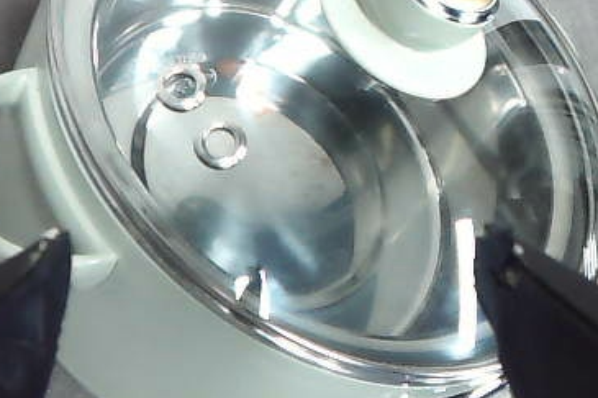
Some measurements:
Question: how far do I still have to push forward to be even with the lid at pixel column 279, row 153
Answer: 25.5cm

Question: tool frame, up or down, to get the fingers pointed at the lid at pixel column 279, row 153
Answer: down

